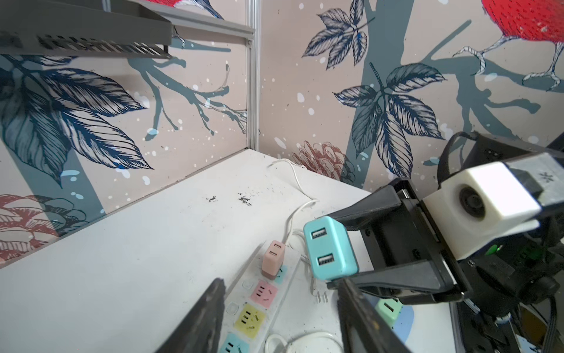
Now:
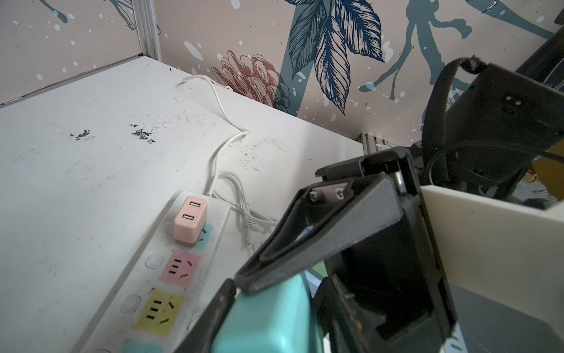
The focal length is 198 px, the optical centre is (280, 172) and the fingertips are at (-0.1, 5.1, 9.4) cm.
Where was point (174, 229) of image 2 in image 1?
[262, 262]
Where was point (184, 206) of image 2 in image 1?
[271, 246]
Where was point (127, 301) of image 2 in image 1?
[231, 306]
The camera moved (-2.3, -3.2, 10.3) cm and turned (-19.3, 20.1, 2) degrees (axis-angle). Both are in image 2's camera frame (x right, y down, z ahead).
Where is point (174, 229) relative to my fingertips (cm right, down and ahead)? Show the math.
Same point in image 1: (262, 262)
Lens distortion: small, but non-square pixels can throw off triangulation
Depth by eye ≈ 22.6 cm
Right of the camera ≈ -12.1 cm
Down from the camera ≈ 6.0 cm
From the fingertips = (right, down, depth) - fingertips = (-12.1, 6.0, 22.6) - (-0.1, 5.1, 9.4) = (-12.0, 0.9, 13.2) cm
Between the fingers? no
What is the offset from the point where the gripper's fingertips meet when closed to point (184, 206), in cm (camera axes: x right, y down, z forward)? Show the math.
Same point in image 1: (271, 246)
Lens distortion: small, but non-square pixels can throw off triangulation
Depth by eye ≈ 23.6 cm
Right of the camera ≈ -11.4 cm
Down from the camera ≈ 3.8 cm
From the fingertips = (right, down, depth) - fingertips = (-11.4, 3.8, 23.6) - (-0.1, 5.1, 9.4) = (-11.3, -1.3, 14.2) cm
Between the fingers? no
